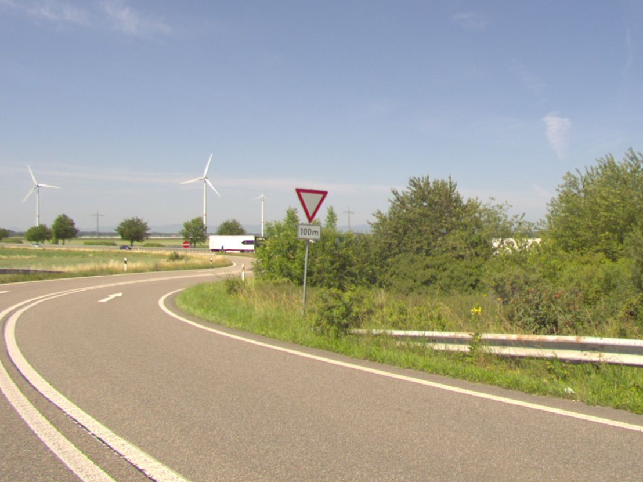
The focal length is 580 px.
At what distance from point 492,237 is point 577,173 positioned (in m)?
6.63

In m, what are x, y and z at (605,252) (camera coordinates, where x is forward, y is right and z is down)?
(33.94, 17.56, 0.69)

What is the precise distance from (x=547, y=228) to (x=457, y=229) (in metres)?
6.03

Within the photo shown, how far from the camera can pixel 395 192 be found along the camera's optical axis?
42.8 m

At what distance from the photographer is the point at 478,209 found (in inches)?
1502

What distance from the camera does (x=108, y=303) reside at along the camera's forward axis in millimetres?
21598

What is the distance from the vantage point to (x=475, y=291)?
112 feet

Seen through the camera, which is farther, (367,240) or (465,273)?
(367,240)

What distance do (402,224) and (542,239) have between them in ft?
33.7

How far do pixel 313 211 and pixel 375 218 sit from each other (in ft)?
101

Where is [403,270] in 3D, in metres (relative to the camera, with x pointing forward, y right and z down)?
(37.25, 5.40, 1.83)

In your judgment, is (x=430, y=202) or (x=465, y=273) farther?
(x=430, y=202)

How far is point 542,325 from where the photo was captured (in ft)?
36.4

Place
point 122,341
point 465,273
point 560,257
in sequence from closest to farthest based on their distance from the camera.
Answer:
point 122,341
point 560,257
point 465,273

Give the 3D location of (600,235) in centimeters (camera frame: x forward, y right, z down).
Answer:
(3333, 1693, -35)

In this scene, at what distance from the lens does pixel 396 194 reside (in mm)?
42581

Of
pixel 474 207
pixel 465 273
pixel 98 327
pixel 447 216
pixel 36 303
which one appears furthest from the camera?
pixel 447 216

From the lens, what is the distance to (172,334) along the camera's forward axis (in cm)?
1249

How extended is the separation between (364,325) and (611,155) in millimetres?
33169

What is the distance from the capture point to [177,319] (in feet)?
52.7

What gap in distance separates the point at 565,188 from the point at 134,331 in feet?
96.0

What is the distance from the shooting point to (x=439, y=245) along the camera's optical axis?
37681 millimetres

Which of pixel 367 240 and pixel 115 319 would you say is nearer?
pixel 115 319
